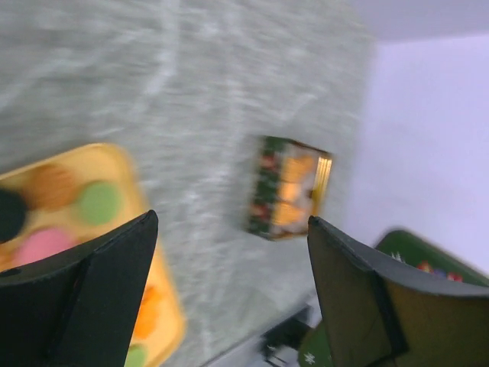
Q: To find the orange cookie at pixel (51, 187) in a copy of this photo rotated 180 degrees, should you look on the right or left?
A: right
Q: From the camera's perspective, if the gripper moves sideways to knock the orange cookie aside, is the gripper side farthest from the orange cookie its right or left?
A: right
